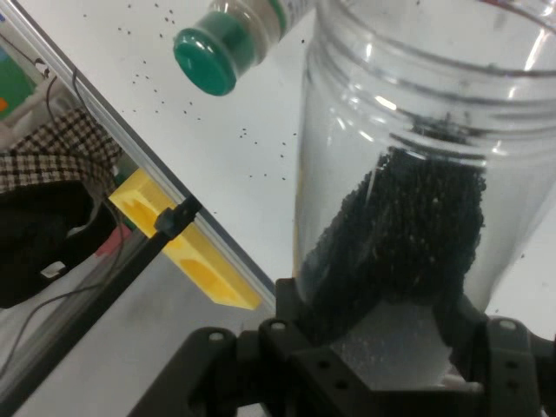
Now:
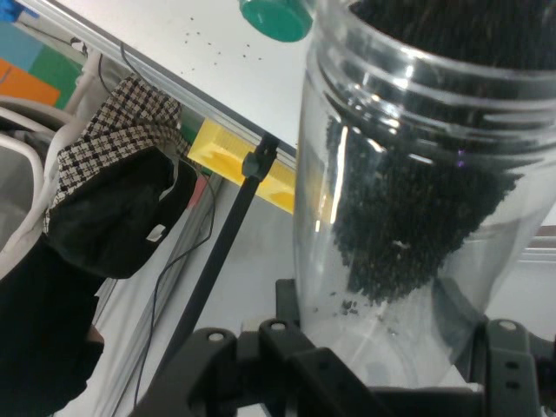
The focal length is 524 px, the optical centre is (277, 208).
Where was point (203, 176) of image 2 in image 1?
[123, 226]
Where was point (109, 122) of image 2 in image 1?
[41, 144]
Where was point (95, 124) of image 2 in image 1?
[27, 142]
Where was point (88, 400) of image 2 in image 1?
out of view
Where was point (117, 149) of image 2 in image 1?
[41, 173]
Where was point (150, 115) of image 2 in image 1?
[87, 150]
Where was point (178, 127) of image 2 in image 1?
[113, 172]
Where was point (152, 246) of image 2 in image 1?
[44, 281]
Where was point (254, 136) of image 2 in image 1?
[178, 195]
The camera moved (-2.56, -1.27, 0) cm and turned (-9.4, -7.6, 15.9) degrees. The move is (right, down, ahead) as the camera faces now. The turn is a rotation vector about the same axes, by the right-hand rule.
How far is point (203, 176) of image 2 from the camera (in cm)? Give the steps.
Match in image 1: (123, 226)
Lens distortion: small
With the camera's turn undone = (123, 226) rotated by (9.4, 7.6, -15.9) degrees = (194, 172)
Parallax in x = 194 - 203 = -9 px, too small to triangulate
Depth by eye ≈ 247.0 cm
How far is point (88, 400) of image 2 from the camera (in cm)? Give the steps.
Match in image 1: out of view, so can't triangulate
Depth by eye ≈ 258.5 cm
